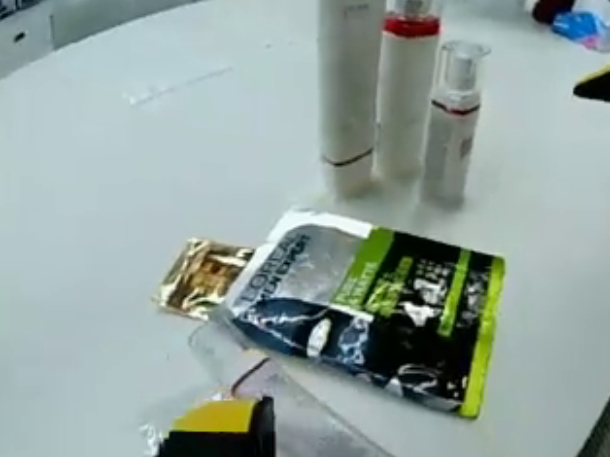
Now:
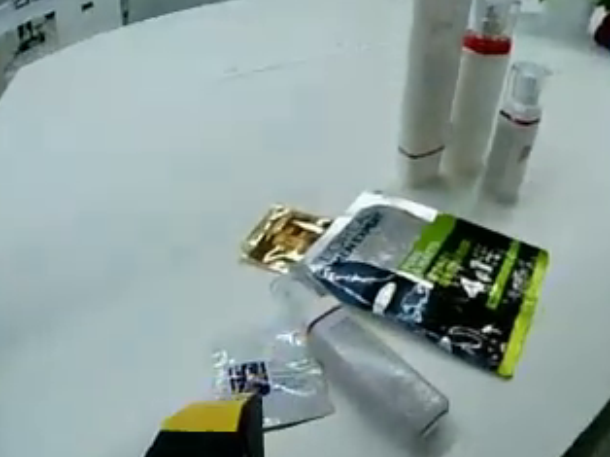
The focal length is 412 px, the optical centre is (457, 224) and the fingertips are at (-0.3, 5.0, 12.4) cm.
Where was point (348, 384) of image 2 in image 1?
[290, 451]
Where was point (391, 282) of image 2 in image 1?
[325, 319]
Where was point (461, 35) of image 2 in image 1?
[380, 18]
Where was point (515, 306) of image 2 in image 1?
[472, 330]
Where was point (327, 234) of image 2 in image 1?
[249, 267]
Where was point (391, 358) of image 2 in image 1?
[331, 417]
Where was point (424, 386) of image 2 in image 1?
[374, 450]
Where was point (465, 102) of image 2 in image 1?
[392, 94]
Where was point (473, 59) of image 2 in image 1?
[396, 44]
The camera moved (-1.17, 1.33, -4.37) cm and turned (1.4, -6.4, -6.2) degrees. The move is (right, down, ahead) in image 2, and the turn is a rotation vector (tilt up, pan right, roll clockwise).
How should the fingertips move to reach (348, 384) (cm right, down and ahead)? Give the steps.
Same point in image 1: (290, 451)
Lens distortion: too large to triangulate
Estimated depth ≈ 21.2 cm
Right of the camera ≈ -6.1 cm
Down from the camera ≈ 8.9 cm
From the fingertips = (right, down, depth) − fingertips = (-6.1, 8.9, 21.2) − (-0.3, 5.0, 12.4) = (-5.8, 3.9, 8.8) cm
If I closed now, would that point be between the fingertips? no
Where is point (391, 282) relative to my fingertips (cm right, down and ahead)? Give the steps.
Same point in image 1: (325, 319)
Lens distortion: too large to triangulate
Estimated depth ≈ 26.8 cm
Right of the camera = (x − centre x) × depth / focal length = (391 − 457) × 26.8 / 412 = -4.3 cm
Down from the camera = (y − centre y) × depth / focal length = (282 − 224) × 26.8 / 412 = 3.8 cm
From the fingertips = (right, down, depth) − fingertips = (-4.3, 3.8, 26.8) − (-0.3, 5.0, 12.4) = (-4.0, -1.2, 14.4) cm
If I closed now, would that point be between the fingertips? no
